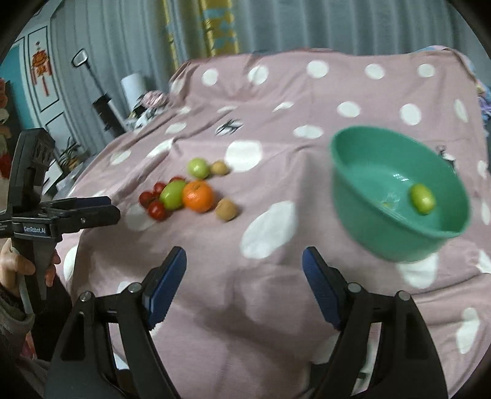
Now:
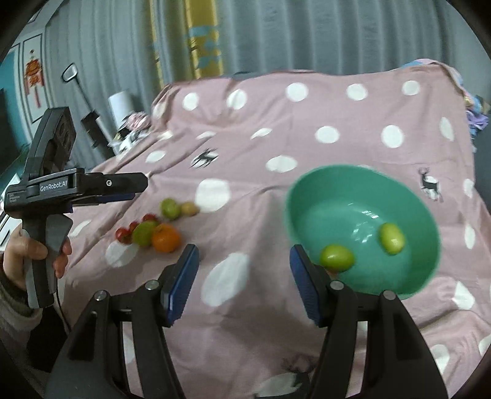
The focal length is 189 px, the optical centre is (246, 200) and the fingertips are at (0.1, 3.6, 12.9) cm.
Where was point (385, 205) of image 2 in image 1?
[414, 169]
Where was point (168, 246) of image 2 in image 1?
[201, 202]
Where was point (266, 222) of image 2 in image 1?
[305, 175]
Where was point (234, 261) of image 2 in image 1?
[279, 210]
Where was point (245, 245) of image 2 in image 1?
[288, 195]
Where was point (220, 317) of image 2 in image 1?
[272, 267]
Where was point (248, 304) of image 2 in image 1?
[299, 252]
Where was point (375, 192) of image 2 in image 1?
[404, 155]
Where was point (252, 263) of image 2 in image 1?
[300, 210]
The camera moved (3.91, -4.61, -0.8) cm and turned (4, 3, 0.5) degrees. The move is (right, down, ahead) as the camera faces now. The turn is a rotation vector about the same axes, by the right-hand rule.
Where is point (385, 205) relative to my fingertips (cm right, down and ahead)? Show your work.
Same point in image 1: (414, 169)
Lens distortion: too large to triangulate
Estimated depth ≈ 23.3 cm
Right of the camera ≈ 21.5 cm
Down from the camera ≈ 0.8 cm
Offset = (right, down, depth) - fingertips = (21.5, 0.8, 23.3) - (0.1, 3.6, 12.9) = (21.4, -2.8, 10.4) cm
Between the fingers? no
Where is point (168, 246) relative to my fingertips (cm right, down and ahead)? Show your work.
Same point in image 1: (201, 202)
Lens distortion: too large to triangulate
Estimated depth ≈ 24.3 cm
Right of the camera ≈ -11.0 cm
Down from the camera ≈ 6.5 cm
Offset = (right, down, depth) - fingertips = (-11.0, 6.5, 24.3) - (0.1, 3.6, 12.9) = (-11.1, 2.9, 11.4) cm
Between the fingers? no
